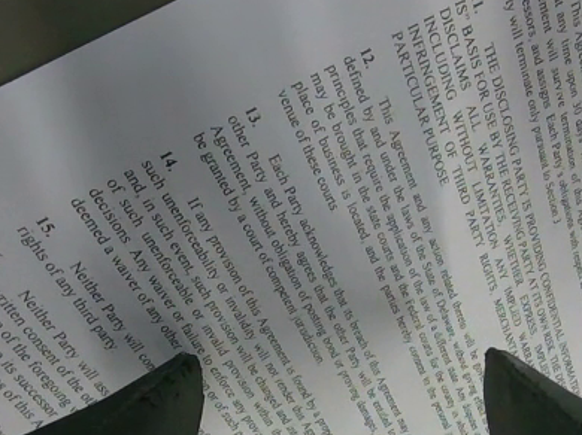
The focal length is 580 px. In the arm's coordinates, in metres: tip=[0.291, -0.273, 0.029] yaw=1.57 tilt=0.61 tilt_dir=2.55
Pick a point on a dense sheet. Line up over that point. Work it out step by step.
Dense sheet: at (343, 157)
Where the gripper would land: (319, 340)
Gap right in the picture ≈ 0.007 m
Gap up in the picture ≈ 0.050 m
Picture right, in the arm's axes = (cos(yaw), sin(yaw)) = (cos(1.57), sin(1.57)) = (0.001, 1.000)
Picture up, in the arm's axes = (-sin(yaw), cos(yaw)) = (-1.000, 0.001)
Move = gap right × picture right + gap up × picture up = 0.007 × (0.001, 1.000) + 0.050 × (-1.000, 0.001) = (-0.050, 0.007) m
New position = tip + move = (0.291, -0.273) + (-0.050, 0.007) = (0.241, -0.266) m
Length of the move = √((-0.050)² + 0.007²) = 0.050 m
Lined up already (within 0.02 m)? 0.050 ≥ 0.02, so no
